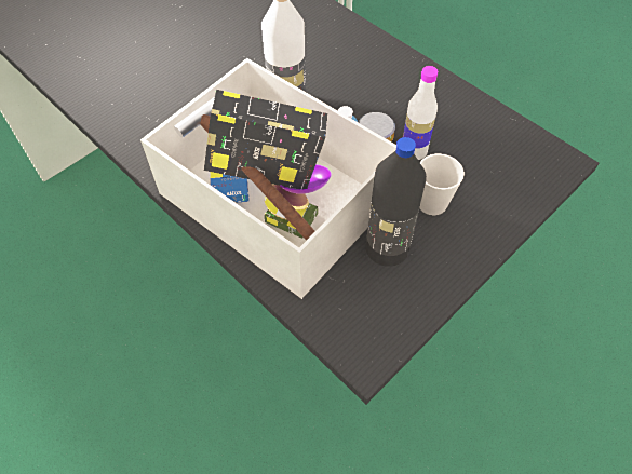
The distance between the lens and the cup near x=440, y=176 is 1.27 metres.
The z-distance from the camera to the bottle near x=394, y=204 is 1.03 metres.
Along the camera's viewing axis, the box near x=264, y=139 is 1.08 metres out.
Seen from the camera, the spot at pixel x=180, y=212 lies at a depth of 1.28 metres.
Of the spot at pixel x=30, y=287 and the spot at pixel x=443, y=174, the more distant from the viewpoint is the spot at pixel x=30, y=287.
Along the camera's viewing axis, the spot at pixel x=358, y=164 is 1.27 metres out.
